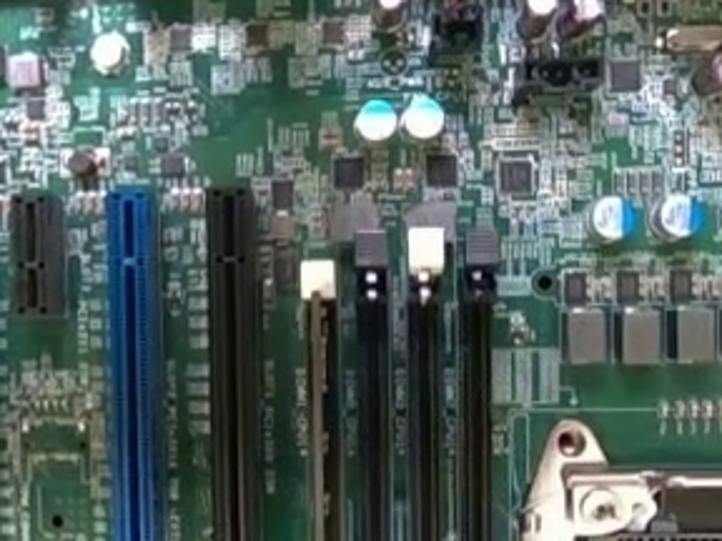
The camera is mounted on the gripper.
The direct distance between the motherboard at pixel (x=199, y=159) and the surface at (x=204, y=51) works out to 0.9 in.
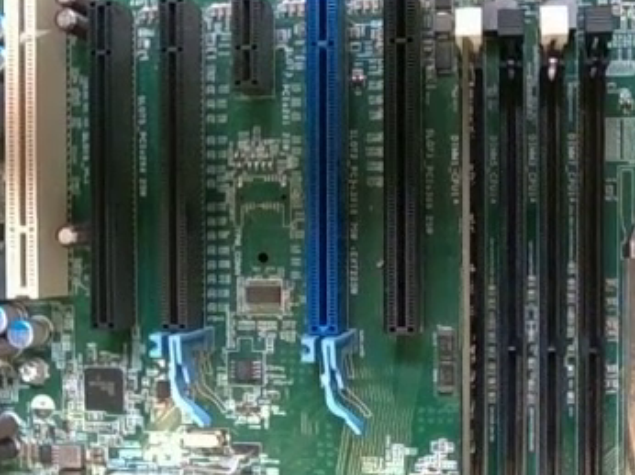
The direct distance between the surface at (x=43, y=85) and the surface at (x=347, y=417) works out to 4.8 in.
